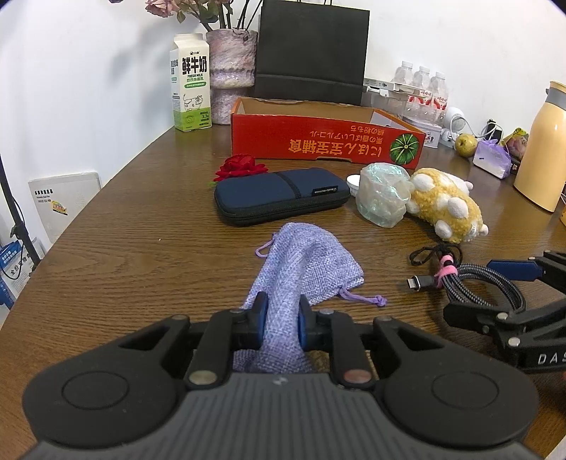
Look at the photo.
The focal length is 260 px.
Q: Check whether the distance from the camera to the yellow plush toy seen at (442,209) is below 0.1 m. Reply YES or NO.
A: NO.
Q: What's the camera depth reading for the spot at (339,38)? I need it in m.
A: Around 0.469 m.
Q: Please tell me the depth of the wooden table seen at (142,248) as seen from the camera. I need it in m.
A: Around 0.213 m.
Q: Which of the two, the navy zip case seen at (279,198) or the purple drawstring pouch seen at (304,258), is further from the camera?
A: The navy zip case.
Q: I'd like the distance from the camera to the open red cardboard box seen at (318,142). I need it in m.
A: Around 0.383 m.
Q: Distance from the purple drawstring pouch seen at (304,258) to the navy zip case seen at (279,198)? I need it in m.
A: Around 0.091 m.
